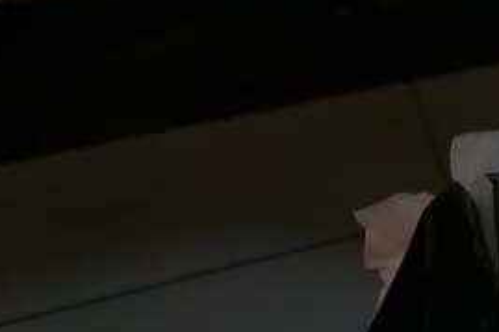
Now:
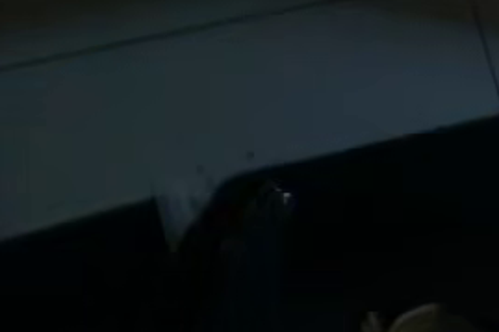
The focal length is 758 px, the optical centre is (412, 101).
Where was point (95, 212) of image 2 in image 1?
out of view
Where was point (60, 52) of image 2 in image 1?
[33, 313]
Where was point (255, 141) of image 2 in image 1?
out of view
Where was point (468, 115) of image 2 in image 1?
out of view
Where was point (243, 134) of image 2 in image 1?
out of view
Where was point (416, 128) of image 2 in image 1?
out of view
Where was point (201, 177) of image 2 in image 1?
out of view
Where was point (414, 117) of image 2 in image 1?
out of view
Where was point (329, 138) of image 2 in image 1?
out of view
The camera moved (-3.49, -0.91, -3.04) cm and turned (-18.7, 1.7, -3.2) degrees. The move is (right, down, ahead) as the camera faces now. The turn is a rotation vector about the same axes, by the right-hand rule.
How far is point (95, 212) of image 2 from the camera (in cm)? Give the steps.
Match in image 1: out of view, so can't triangulate
Depth by eye ≈ 76.8 cm
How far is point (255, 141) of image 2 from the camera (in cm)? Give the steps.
Match in image 1: out of view, so can't triangulate
Depth by eye ≈ 81.6 cm
